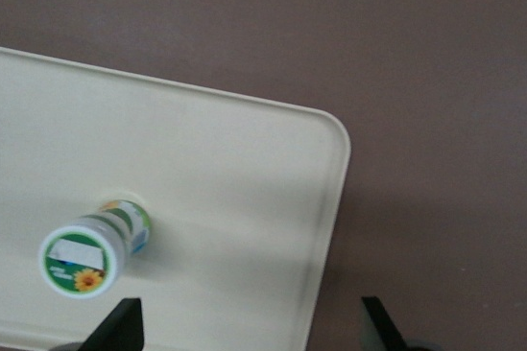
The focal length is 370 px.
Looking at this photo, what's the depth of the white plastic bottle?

24.7 centimeters.

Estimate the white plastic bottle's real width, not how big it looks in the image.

5.2 centimeters.

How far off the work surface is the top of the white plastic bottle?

9.4 centimeters.

